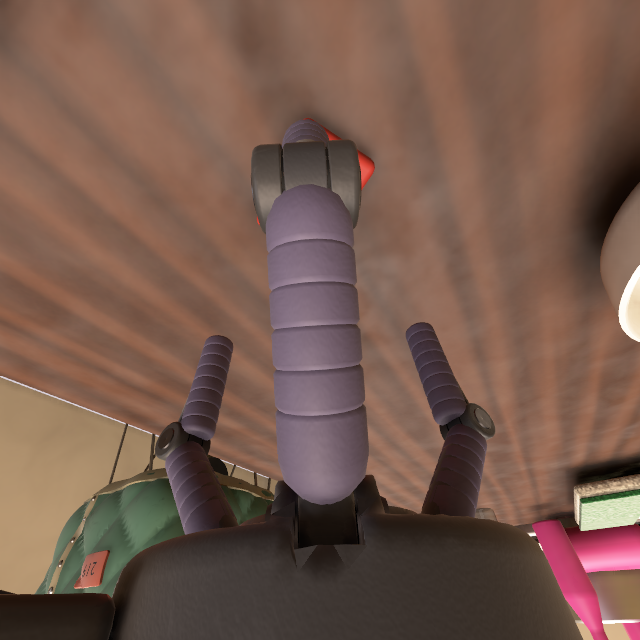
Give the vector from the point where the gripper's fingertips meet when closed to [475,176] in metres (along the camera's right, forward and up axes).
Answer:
(0.082, 0.023, 0.061)

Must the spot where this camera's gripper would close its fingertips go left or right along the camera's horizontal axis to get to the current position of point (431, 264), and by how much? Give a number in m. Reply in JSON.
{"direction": "right", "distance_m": 0.073}

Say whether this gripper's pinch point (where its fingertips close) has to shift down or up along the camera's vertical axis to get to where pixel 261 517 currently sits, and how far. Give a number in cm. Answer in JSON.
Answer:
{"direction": "down", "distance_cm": 5.1}

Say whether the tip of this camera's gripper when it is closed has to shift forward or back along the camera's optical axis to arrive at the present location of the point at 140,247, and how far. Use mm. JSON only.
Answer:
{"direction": "forward", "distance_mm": 44}

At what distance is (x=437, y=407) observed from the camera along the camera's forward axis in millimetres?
120

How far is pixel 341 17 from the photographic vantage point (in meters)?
0.11

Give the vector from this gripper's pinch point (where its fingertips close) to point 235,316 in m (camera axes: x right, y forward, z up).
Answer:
(-0.060, 0.088, -0.010)

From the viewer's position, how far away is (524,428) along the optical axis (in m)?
0.39

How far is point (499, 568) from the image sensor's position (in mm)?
38

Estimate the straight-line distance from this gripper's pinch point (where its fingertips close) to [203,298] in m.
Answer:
0.11

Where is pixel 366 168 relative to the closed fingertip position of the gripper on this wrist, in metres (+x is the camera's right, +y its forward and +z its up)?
(0.023, 0.009, 0.058)

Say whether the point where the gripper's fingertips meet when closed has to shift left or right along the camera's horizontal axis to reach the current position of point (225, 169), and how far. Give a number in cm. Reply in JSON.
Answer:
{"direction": "left", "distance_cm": 4.4}

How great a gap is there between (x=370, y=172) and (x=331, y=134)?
0.080 feet

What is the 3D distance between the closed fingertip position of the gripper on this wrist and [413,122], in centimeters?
8.9

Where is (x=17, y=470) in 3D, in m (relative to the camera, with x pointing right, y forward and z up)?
(-1.654, 1.654, -0.823)

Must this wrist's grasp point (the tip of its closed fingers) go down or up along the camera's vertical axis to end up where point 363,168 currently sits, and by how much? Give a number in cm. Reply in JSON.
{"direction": "up", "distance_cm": 5.8}

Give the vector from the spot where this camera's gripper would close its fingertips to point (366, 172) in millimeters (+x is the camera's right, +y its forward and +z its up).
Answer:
(24, 10, 57)

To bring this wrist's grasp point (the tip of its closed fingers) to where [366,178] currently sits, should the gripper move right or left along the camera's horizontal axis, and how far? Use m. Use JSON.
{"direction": "right", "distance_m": 0.024}
